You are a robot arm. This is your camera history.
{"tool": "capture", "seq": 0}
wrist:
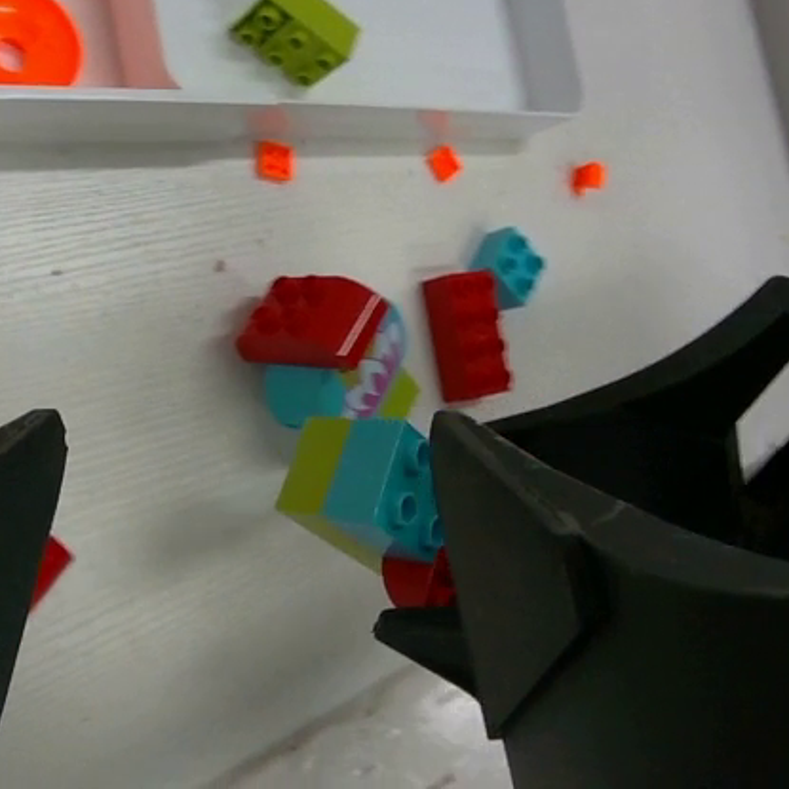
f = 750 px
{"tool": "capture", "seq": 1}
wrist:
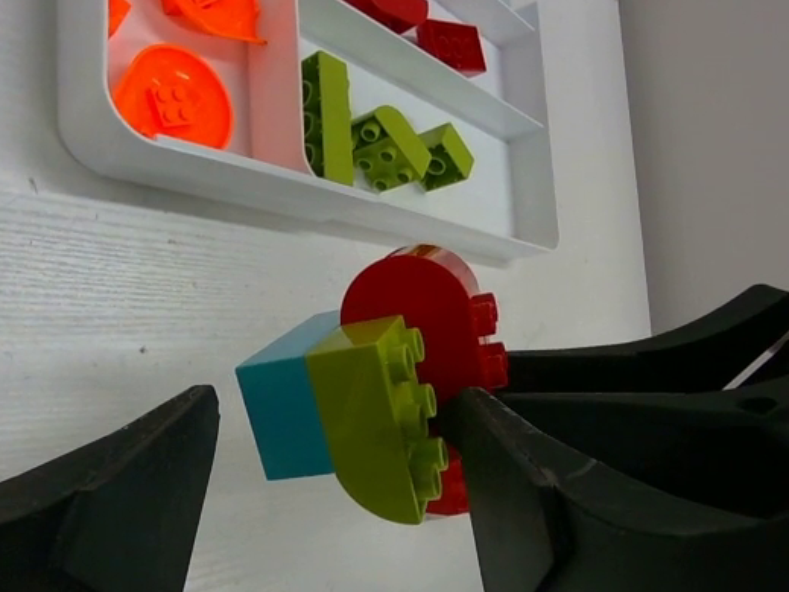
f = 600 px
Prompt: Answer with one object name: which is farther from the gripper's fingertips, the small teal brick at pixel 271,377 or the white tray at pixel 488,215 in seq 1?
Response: white tray

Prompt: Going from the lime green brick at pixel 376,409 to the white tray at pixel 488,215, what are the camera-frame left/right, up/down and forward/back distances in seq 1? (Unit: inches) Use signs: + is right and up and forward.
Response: (3.5, 4.2, 12.0)

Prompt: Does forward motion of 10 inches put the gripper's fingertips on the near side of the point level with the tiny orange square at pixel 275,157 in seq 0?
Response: no

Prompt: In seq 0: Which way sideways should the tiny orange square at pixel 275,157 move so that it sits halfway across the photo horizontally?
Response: right

